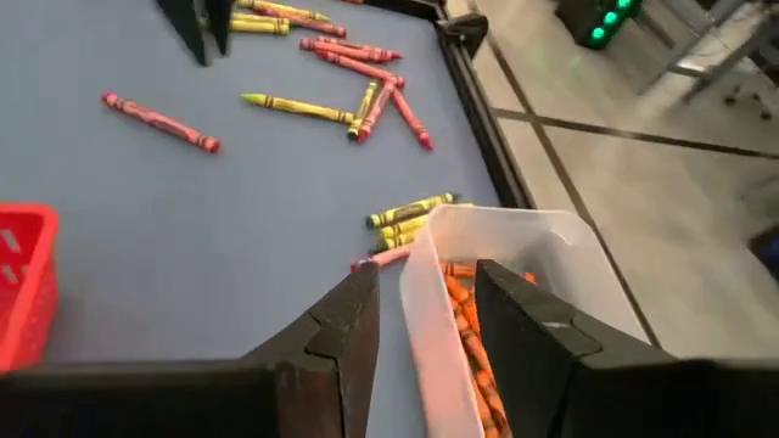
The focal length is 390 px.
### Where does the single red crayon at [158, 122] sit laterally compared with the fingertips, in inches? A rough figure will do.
7 to the left

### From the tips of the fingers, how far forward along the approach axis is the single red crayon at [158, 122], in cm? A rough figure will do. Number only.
18

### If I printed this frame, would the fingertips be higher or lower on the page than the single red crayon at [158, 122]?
lower

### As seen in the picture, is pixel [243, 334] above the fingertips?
no

